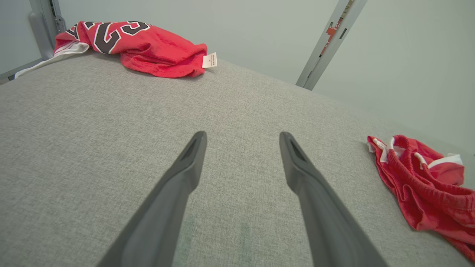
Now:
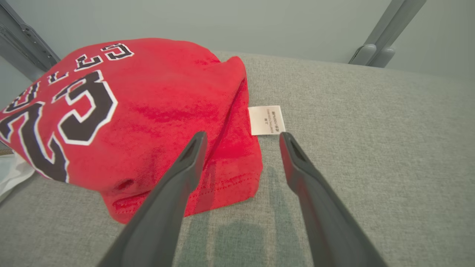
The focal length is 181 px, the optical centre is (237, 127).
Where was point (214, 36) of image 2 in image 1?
hidden
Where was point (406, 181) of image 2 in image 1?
[261, 94]
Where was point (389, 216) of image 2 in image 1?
[248, 98]
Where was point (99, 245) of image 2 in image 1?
[109, 74]
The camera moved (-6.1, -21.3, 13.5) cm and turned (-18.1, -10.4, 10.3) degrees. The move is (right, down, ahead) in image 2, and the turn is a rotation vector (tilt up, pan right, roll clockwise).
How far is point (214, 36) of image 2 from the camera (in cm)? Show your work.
Same point in image 1: hidden, so can't triangulate
Depth by eye: about 49.1 cm
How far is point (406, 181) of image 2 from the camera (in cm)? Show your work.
Same point in image 1: (261, 94)
Lens distortion: too large to triangulate
Depth by eye: about 14.3 cm
